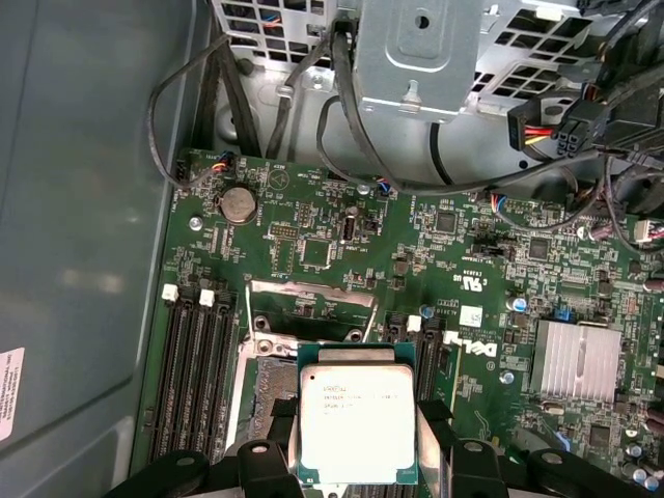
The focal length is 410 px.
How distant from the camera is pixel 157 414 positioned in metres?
0.24

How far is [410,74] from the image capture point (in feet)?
0.54

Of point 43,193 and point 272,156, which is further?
point 272,156

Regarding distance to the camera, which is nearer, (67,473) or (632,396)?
(67,473)

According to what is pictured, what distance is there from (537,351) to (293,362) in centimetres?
14.4

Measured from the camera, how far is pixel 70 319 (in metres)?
0.16

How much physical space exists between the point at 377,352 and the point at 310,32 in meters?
0.17

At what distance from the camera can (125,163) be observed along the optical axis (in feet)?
0.62

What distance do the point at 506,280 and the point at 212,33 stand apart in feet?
0.77

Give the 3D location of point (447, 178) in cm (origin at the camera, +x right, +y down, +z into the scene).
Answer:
(7.1, -4.6, 25.2)

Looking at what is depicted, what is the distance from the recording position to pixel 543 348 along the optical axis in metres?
0.24

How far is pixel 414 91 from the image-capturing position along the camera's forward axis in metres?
0.16

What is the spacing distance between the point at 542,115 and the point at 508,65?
3.5 cm

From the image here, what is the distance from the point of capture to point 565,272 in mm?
247

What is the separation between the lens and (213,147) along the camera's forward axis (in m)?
0.26

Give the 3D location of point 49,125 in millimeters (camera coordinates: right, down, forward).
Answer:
(-93, -43, 134)

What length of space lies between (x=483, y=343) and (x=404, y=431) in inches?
4.66

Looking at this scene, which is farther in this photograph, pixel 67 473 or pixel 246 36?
pixel 246 36

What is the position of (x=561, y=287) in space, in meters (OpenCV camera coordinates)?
(0.139, 0.020, 0.246)

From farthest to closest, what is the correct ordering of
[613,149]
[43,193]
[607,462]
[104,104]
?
[607,462] → [613,149] → [104,104] → [43,193]

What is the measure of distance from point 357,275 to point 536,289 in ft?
0.36

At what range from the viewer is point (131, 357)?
22.4cm

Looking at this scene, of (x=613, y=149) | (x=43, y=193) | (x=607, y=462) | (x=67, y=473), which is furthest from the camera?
(x=607, y=462)
